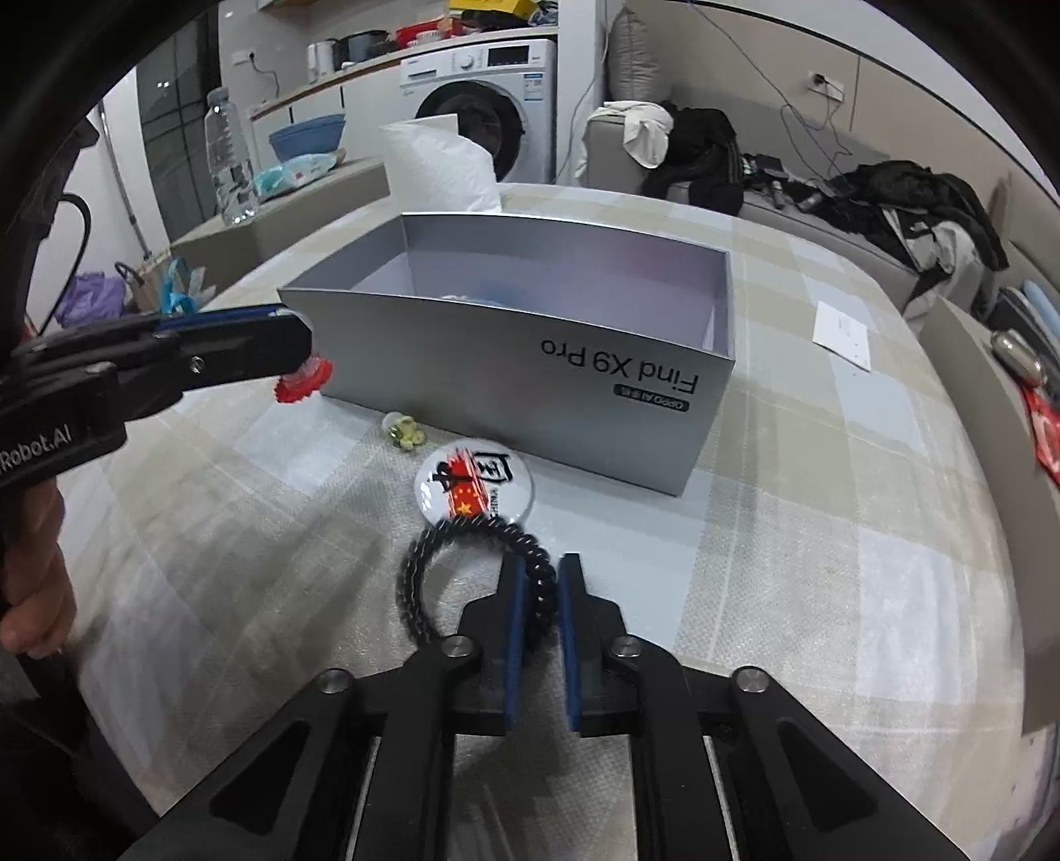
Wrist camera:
- Which wording, farther from or closer to, turns 'the round badge is ___ the lens than the white paper slip' into an incorrect statement?
= farther from
- Should I advise someone starting from the round badge to search to the left in the image for the white paper slip?
= no
- A crop window starts centred on the image; to bring it closer to the white paper slip, should it slide right or left?
= right
- With pixel rows counted downward from the top edge, which has the smaller row number, the round badge or the white paper slip?
= the white paper slip
- Is `depth(the round badge) - depth(the white paper slip)` positive or negative?
= negative
- If only a small patch of counter is free, is the round badge the better one to put there rather than the grey box at <568, 342>?
= yes
